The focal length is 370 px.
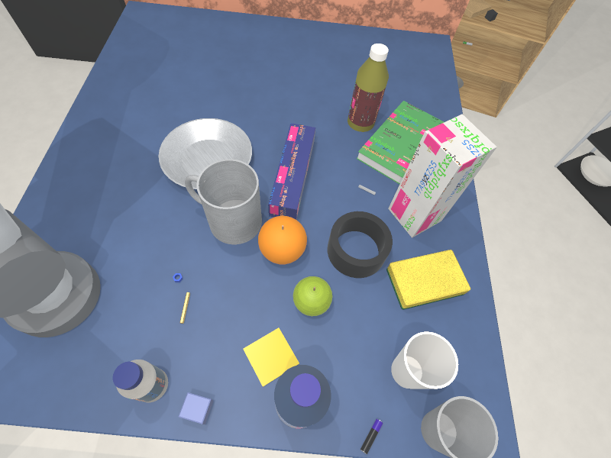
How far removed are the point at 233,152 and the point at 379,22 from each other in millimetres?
535

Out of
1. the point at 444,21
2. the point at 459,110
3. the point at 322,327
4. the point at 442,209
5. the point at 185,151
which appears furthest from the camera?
the point at 444,21

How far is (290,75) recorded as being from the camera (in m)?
0.840

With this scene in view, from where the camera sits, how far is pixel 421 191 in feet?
1.885

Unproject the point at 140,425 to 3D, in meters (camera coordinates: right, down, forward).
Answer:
(-0.219, 0.260, 0.496)

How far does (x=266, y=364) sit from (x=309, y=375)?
18.3 cm

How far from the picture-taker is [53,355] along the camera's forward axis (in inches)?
20.91

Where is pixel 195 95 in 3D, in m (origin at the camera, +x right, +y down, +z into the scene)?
(-0.233, -0.282, 0.793)

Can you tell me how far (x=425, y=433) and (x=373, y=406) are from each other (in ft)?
0.236

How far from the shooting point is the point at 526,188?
5.655 ft

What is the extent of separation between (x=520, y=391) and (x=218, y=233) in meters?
1.249

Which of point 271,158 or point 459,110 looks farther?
point 459,110

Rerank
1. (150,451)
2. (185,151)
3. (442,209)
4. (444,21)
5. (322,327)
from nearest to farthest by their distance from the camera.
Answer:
(322,327) < (442,209) < (185,151) < (444,21) < (150,451)

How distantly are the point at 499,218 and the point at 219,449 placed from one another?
141.3 cm

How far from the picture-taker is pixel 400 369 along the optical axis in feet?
1.600

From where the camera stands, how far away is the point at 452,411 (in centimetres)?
50.1

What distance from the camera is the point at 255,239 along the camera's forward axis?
638 millimetres

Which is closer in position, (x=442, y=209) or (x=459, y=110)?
(x=442, y=209)

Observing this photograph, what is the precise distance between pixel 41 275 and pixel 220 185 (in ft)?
0.905

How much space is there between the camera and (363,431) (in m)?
0.508

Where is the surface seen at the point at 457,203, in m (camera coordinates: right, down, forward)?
(0.284, -0.048, 0.699)

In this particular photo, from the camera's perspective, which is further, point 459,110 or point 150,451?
point 150,451

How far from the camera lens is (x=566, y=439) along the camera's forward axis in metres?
1.231
